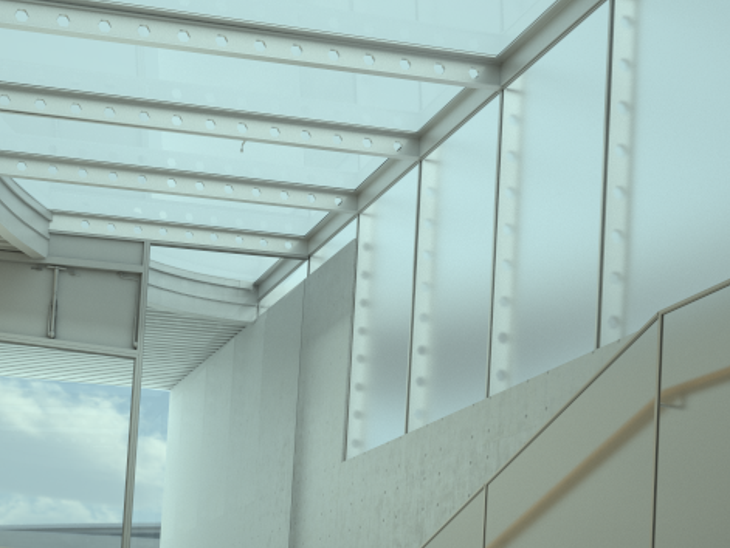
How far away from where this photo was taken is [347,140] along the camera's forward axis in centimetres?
1282

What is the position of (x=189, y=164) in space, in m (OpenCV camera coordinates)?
(-1.77, -1.04, 13.75)

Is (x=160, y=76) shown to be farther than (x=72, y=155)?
No

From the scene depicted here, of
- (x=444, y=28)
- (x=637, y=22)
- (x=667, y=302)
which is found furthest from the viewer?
(x=444, y=28)

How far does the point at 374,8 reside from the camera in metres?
10.6

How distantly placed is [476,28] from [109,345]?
6.10 m

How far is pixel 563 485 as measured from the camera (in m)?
5.96

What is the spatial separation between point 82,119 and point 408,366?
142 inches

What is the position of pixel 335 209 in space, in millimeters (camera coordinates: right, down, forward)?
(-323, -627, 14467)

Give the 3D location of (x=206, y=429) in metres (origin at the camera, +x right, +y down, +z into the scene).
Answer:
(-1.81, 1.76, 15.09)

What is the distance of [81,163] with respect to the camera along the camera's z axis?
13636 mm

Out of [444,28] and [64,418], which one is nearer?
[444,28]

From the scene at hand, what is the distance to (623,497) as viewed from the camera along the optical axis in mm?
5465

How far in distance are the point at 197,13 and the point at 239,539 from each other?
21.3 feet

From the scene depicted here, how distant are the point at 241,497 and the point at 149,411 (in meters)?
1.44

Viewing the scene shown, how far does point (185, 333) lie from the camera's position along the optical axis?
15.3 m

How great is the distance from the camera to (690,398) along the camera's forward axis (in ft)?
16.9

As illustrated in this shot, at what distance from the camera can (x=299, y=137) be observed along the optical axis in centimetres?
1266

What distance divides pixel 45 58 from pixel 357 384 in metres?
4.53

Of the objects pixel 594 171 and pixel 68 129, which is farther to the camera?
pixel 68 129

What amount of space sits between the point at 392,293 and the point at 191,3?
3.81 metres

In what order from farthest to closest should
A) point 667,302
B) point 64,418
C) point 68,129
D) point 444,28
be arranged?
point 64,418
point 68,129
point 444,28
point 667,302

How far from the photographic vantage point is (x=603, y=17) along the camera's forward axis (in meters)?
10.0
